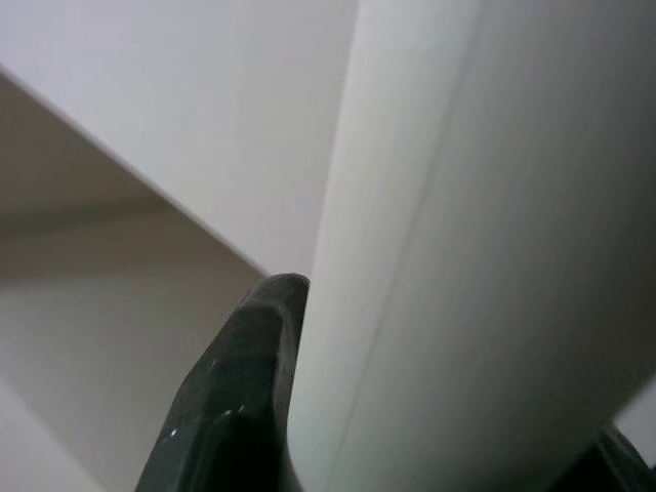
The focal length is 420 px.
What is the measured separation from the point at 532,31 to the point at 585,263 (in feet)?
0.078

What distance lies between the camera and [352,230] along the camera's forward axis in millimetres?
52

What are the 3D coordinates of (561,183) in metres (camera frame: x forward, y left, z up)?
(0.041, -0.023, 0.006)

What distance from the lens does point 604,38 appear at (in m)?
0.038

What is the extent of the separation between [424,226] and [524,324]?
16 millimetres

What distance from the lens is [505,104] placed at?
4.2 cm

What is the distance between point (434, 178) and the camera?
0.143ft

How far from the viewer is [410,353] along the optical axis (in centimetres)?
5.3

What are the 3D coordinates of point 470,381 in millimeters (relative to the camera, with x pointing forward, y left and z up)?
(51, -17, -17)

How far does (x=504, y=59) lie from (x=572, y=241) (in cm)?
2.0

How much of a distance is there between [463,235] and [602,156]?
0.015 m

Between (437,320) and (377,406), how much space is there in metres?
0.016

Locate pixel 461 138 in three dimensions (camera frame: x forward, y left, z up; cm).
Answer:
(4.2, -1.3, 1.1)

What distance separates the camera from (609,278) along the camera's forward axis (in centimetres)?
4.4

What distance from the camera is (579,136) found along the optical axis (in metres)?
0.040

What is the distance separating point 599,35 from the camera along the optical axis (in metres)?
0.038

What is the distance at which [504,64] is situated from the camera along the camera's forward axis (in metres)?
0.040
